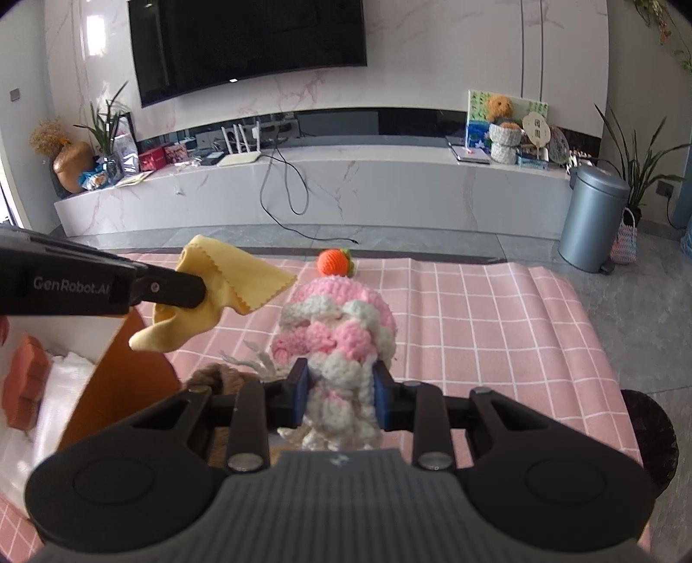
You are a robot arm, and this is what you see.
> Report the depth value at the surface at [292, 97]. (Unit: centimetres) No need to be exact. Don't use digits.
One hundred thirty-three centimetres.
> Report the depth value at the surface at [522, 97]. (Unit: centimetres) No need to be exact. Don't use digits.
One hundred eleven centimetres.
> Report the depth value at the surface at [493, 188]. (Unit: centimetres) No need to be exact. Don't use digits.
One hundred nineteen centimetres.
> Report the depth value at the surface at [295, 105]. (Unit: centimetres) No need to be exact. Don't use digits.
One hundred thirty-six centimetres.
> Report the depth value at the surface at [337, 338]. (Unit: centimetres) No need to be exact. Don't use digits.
Thirteen centimetres.
